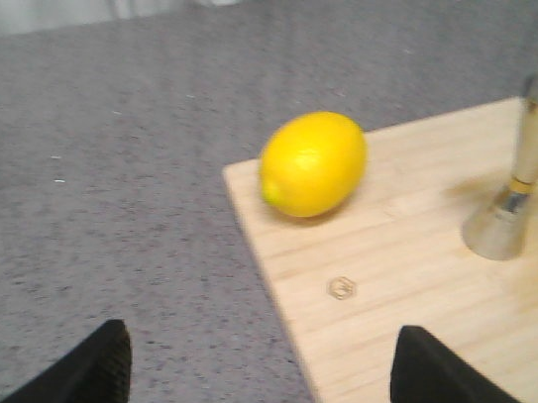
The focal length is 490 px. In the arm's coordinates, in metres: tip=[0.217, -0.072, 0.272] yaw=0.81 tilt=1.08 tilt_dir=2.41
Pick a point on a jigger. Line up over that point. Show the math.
Jigger: at (526, 167)
Spot straight below the gripper: below the image
Gap right in the image ≈ 0.144 m
Gap up in the image ≈ 0.151 m
Image right, in the arm's axes = (cos(yaw), sin(yaw)) = (cos(0.81), sin(0.81)) = (0.689, 0.724)
Image up, in the arm's axes = (-sin(yaw), cos(yaw)) = (-0.724, 0.689)
Move = gap right × image right + gap up × image up = 0.144 × (0.689, 0.724) + 0.151 × (-0.724, 0.689) = (-0.010, 0.208) m
Target = tip + move = (0.217, -0.072) + (-0.010, 0.208) = (0.207, 0.136) m
Distance to move = √((-0.010)² + 0.208²) = 0.208 m
Lined up already (within 0.02 m)? 0.208 ≥ 0.02, so no
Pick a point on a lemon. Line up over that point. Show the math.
Lemon: at (313, 163)
Spot straight below the gripper: below the image
Gap right in the image ≈ 0.028 m
Gap up in the image ≈ 0.171 m
Image right, in the arm's axes = (cos(yaw), sin(yaw)) = (cos(0.81), sin(0.81)) = (0.689, 0.724)
Image up, in the arm's axes = (-sin(yaw), cos(yaw)) = (-0.724, 0.689)
Move = gap right × image right + gap up × image up = 0.028 × (0.689, 0.724) + 0.171 × (-0.724, 0.689) = (-0.105, 0.138) m
Target = tip + move = (0.217, -0.072) + (-0.105, 0.138) = (0.112, 0.066) m
Distance to move = √((-0.105)² + 0.138²) = 0.173 m
Lined up already (within 0.02 m)? 0.173 ≥ 0.02, so no
